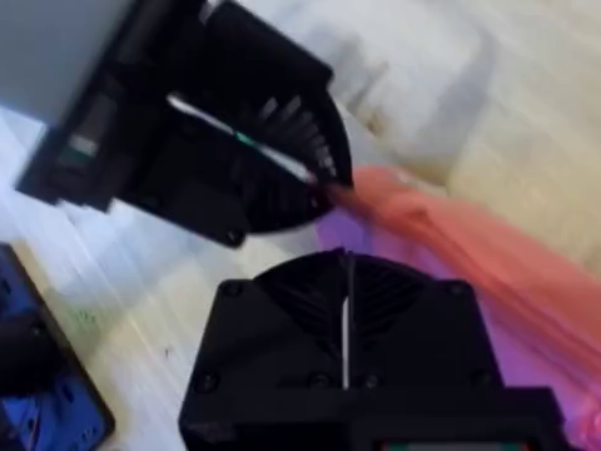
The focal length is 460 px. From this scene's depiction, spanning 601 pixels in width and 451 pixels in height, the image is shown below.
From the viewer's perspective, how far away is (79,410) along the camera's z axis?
35.9 centimetres

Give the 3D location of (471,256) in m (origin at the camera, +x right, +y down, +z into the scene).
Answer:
(0.075, 0.014, 0.197)

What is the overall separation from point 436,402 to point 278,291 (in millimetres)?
68

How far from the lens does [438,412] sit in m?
0.097

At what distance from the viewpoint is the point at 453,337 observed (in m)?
0.123

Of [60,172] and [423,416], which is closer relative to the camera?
[423,416]

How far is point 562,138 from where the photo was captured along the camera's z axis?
0.273 m

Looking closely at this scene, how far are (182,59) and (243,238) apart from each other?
0.072 metres

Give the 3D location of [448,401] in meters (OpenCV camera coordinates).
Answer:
(0.033, 0.039, 0.099)

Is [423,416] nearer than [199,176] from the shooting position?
Yes

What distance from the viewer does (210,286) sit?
1.132 feet

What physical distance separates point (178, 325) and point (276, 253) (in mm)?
93

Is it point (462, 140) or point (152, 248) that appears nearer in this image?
point (462, 140)

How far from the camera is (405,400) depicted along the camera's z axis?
101mm

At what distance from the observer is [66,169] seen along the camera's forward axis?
0.484 feet

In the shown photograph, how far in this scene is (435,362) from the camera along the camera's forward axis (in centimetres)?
11.6

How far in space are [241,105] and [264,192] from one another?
37mm

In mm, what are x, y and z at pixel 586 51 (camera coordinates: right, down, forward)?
(183, -111, 276)

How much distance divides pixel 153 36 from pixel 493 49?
239mm

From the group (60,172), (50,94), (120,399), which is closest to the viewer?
(50,94)

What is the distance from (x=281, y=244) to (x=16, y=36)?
0.757 feet

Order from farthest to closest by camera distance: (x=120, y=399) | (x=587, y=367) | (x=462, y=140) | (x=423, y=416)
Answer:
(x=120, y=399), (x=462, y=140), (x=587, y=367), (x=423, y=416)

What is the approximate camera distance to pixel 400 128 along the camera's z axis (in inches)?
12.30
